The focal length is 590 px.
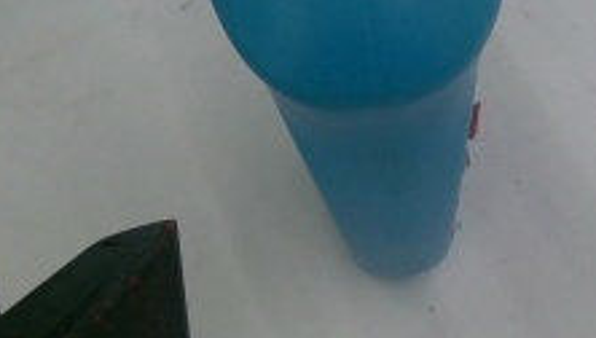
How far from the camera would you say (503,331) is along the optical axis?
0.216 m

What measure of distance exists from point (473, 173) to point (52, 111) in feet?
0.642

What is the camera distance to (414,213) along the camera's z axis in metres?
0.153

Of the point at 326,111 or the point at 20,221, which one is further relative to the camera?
the point at 20,221

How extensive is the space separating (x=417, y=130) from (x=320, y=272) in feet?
0.461

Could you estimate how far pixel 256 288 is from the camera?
0.243 meters

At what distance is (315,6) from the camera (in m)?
0.089

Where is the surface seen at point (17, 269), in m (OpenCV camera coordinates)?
(-0.118, 0.044, 0.267)

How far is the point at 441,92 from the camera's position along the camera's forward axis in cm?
9.8

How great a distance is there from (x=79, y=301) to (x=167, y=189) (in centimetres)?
19.4

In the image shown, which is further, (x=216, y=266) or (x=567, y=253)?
(x=216, y=266)

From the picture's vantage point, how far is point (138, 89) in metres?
0.288

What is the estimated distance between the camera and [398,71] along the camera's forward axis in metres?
0.092

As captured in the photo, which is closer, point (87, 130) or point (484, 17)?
point (484, 17)

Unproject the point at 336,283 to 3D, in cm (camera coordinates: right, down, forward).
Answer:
(1.6, 4.7, 23.6)

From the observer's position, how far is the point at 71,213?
0.271 m

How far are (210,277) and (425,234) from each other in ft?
0.353

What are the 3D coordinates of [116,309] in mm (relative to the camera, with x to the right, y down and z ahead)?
(-23, 18, 78)

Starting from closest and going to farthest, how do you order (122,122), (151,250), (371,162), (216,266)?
(151,250) → (371,162) → (216,266) → (122,122)

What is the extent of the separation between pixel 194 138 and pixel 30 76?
90 mm

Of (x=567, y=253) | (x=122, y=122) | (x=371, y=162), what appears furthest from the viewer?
(x=122, y=122)

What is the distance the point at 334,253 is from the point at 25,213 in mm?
139

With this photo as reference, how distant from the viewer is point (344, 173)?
0.129m
